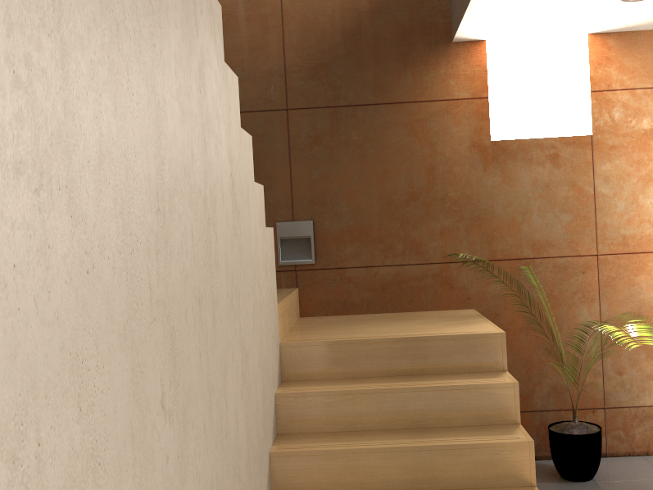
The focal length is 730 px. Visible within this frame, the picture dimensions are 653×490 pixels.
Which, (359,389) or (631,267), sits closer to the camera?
(359,389)

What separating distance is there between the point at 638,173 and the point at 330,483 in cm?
267

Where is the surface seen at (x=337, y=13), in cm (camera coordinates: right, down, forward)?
(7, -139, 435)

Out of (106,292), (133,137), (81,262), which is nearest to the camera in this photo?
(81,262)

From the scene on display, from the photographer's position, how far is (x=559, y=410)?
4.32 m

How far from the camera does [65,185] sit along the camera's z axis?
1.08 meters

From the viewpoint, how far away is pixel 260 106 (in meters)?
4.39

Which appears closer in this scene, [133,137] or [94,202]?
[94,202]

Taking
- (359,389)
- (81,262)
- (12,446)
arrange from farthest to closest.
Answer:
1. (359,389)
2. (81,262)
3. (12,446)

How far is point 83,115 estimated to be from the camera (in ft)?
3.81

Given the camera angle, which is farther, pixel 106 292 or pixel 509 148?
pixel 509 148

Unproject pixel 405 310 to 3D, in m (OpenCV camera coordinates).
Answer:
(0.47, 0.39, 4.36)

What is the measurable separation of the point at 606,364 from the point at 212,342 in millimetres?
3071

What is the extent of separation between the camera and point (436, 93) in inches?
170

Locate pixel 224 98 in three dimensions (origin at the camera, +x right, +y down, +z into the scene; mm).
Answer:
(-329, -471, 2347)

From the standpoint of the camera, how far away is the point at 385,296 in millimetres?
4370

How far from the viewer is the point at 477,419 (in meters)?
3.11

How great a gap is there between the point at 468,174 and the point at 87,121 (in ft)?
11.1

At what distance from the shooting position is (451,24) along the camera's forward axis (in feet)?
14.2

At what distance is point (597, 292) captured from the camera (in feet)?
14.1

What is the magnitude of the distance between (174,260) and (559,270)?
317 cm

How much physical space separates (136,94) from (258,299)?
1.49 meters

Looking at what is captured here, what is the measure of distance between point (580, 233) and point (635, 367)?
0.86 m
